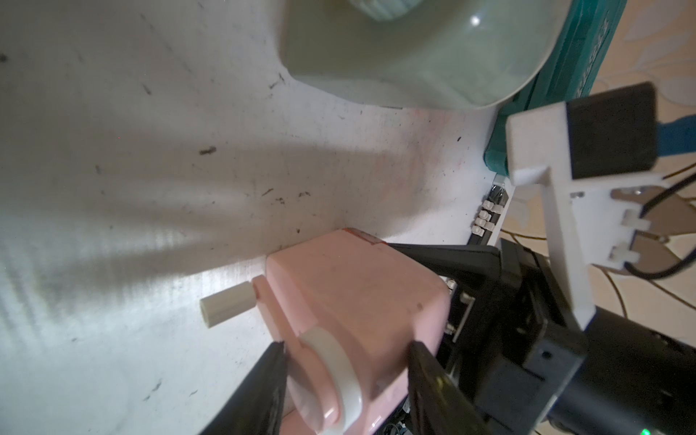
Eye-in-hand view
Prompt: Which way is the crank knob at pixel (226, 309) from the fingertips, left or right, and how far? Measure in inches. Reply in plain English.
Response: Measured sideways from the fingers, the position of the crank knob at pixel (226, 309) is 2.1in to the left.

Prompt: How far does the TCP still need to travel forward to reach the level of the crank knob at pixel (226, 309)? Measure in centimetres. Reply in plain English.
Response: The along-axis distance from the fingertips to the crank knob at pixel (226, 309) works out to 1.8cm.

